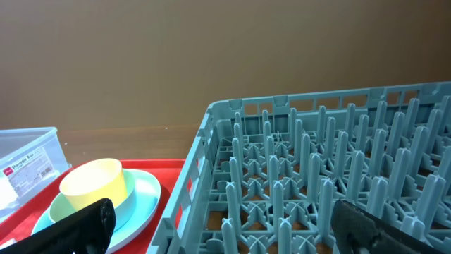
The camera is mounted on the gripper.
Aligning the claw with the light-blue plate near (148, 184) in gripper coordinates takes 12.8 cm to the left and 17.8 cm down.
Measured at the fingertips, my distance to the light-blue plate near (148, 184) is 32.4 cm.
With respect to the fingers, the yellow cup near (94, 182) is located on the left.
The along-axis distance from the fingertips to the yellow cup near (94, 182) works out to 16.0 cm.
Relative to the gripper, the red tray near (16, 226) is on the left.
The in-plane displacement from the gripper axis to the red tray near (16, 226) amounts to 33.1 cm to the left and 22.5 cm down.
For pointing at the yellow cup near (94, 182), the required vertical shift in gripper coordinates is down.
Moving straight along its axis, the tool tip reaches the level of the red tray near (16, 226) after 18.9 cm.
